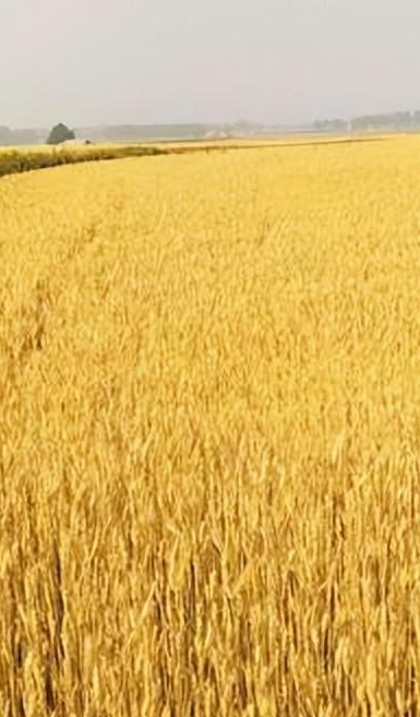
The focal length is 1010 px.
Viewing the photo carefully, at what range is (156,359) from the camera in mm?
5573

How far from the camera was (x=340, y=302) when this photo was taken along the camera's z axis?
7.39 m

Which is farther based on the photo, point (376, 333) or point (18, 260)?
point (18, 260)

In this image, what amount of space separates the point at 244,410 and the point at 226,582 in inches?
74.9

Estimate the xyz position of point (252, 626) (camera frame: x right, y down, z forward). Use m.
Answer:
(0.11, 0.67, 2.49)

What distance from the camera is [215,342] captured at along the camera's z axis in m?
6.09

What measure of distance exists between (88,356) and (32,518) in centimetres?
260

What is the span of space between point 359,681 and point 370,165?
3200cm

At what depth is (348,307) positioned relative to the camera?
721 cm

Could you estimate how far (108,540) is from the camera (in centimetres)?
315

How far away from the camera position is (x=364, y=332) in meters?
6.23

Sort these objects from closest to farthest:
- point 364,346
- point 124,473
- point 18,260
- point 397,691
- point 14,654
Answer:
point 397,691 < point 14,654 < point 124,473 < point 364,346 < point 18,260

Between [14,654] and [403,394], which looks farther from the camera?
[403,394]

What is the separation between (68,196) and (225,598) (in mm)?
21505

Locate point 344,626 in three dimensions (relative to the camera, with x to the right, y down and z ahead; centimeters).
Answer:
(34, 68, 253)

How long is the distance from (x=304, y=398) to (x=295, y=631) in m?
2.22

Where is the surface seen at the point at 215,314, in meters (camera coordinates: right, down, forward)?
(0.04, -0.30, 7.01)

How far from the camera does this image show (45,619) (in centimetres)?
280

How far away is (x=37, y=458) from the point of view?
3.97m

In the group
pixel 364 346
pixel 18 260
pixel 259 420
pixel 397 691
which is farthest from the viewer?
pixel 18 260

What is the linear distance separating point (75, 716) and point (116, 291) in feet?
21.5

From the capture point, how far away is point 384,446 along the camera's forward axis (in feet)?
12.1

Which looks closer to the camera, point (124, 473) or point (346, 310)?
point (124, 473)
